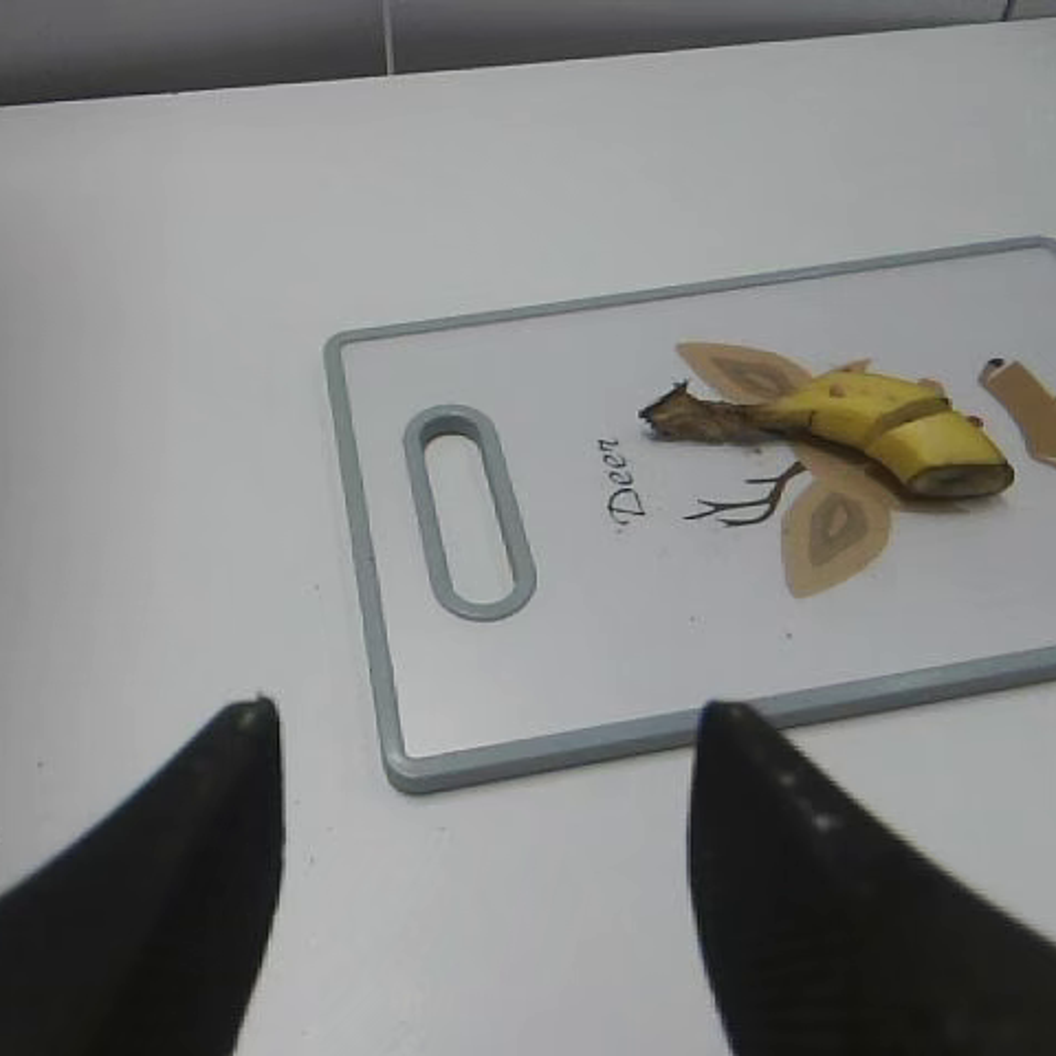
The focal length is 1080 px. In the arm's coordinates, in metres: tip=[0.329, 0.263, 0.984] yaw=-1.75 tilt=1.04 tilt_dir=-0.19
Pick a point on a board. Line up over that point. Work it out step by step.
Board: pixel (397, 760)
Where the gripper would land: below the image
Gap right in the image: about -0.021 m
Gap up in the image: about 0.108 m
Image right, in the arm's axes = (cos(yaw), sin(yaw)) = (cos(-1.75), sin(-1.75)) = (-0.178, -0.984)
Image up, in the arm's axes = (-sin(yaw), cos(yaw)) = (0.984, -0.178)
Move = gap right * image right + gap up * image up = -0.021 * (-0.178, -0.984) + 0.108 * (0.984, -0.178) = (0.110, 0.001) m
New position = tip + move = (0.329, 0.263) + (0.110, 0.001) = (0.439, 0.264) m
Length of the move = sqrt(0.110^2 + 0.001^2) = 0.110 m
Lined up already (within 0.02 m)? 0.110 >= 0.02, so no
